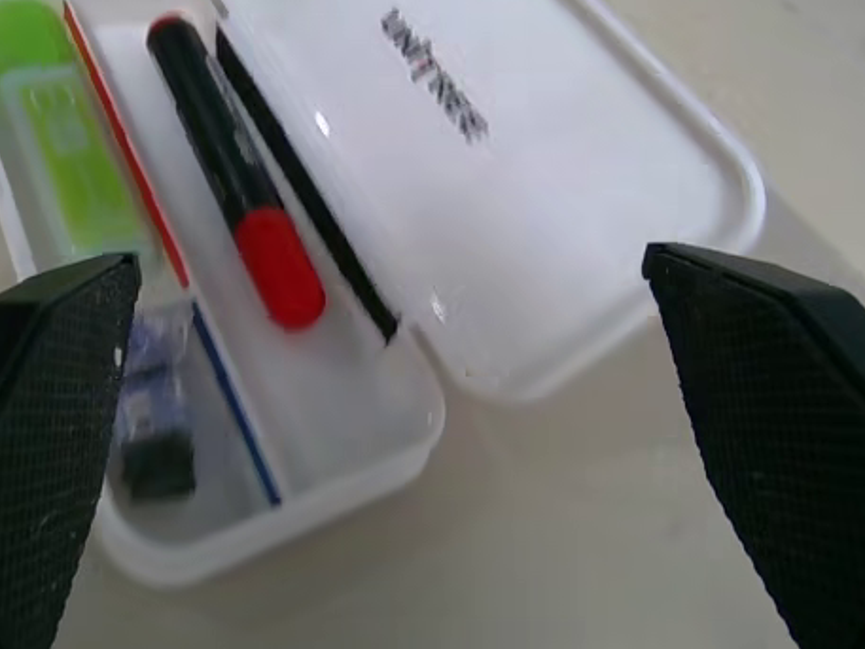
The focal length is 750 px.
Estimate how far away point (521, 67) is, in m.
0.202
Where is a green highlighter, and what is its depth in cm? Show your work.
Location: (23, 53)
Endpoints: (24, 157), (103, 123)
Apparent size = sqrt((103 - 24)^2 + (157 - 123)^2) = 86 px
Actual size: about 2.5 cm
Distance from the camera = focal length * actual size / apparent size = 750 * 2.5 / 86 = 21.8 cm
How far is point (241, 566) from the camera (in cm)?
16.5
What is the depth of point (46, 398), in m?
0.071
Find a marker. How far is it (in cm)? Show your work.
Location: (288, 282)
Endpoints: (210, 183), (260, 160)
Apparent size = sqrt((260 - 210)^2 + (183 - 160)^2) = 55 px
Actual size: about 1.6 cm
Distance from the camera = focal length * actual size / apparent size = 750 * 1.6 / 55 = 21.8 cm
